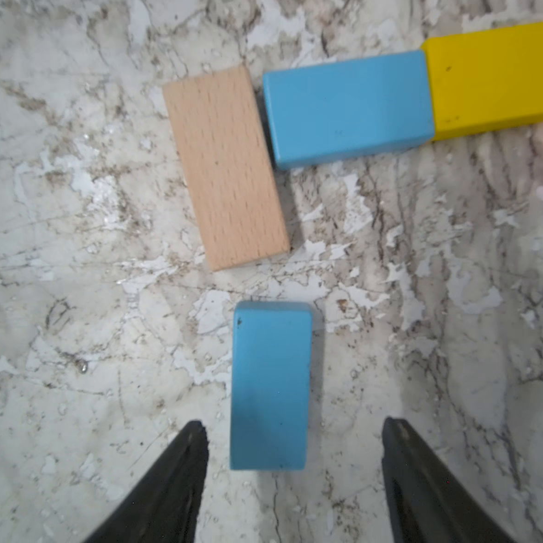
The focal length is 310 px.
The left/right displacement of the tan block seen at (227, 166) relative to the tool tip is 2.1 cm to the left.
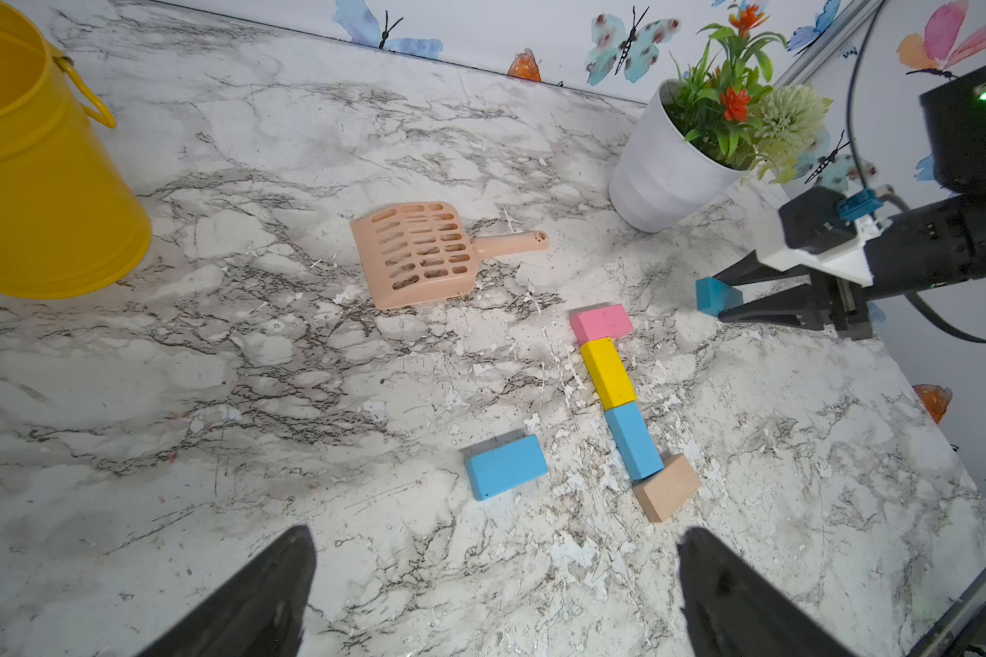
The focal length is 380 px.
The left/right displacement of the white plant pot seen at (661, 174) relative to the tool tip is 18.1 cm to the right.
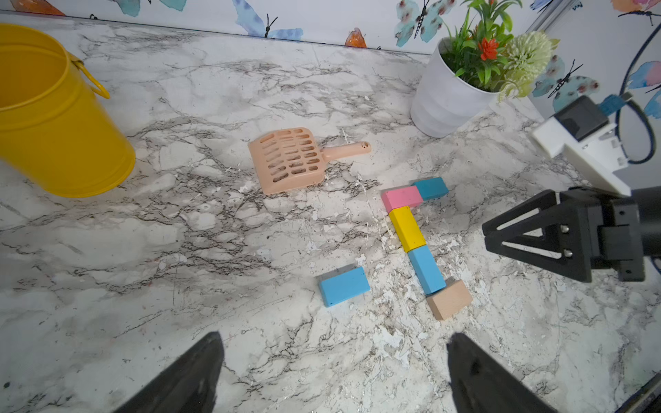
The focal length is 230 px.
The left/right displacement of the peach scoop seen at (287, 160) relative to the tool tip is 6.3 cm to the left.
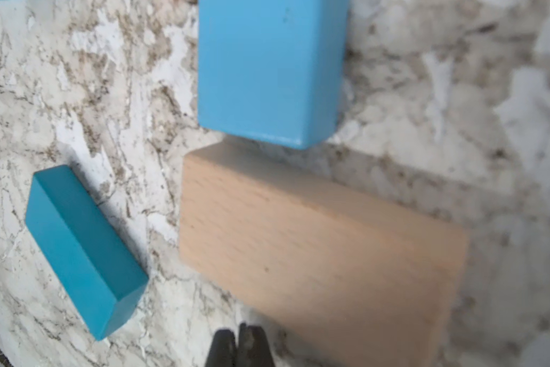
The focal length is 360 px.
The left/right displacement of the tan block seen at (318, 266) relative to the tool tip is 1.7 cm to the right.
